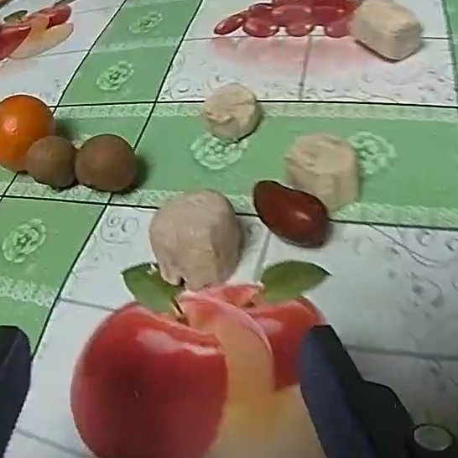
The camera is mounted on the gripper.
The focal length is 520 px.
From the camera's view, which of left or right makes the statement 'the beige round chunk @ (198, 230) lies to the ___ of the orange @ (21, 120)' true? right
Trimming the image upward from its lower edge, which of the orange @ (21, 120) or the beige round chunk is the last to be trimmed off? the orange
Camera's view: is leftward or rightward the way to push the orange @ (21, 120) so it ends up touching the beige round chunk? rightward
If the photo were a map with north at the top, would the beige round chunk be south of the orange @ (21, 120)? yes
